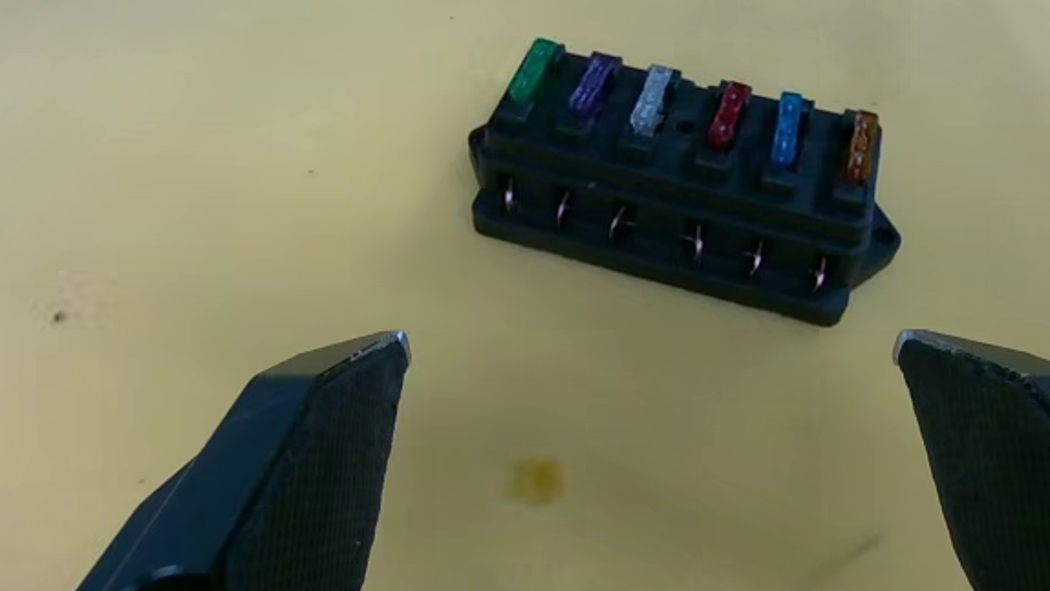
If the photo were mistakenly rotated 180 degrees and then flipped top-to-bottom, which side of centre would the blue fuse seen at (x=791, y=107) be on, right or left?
left
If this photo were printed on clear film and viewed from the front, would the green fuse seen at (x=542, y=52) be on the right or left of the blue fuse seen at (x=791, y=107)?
left
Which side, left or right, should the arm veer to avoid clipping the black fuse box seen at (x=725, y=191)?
left
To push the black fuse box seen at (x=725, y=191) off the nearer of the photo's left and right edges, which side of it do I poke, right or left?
left
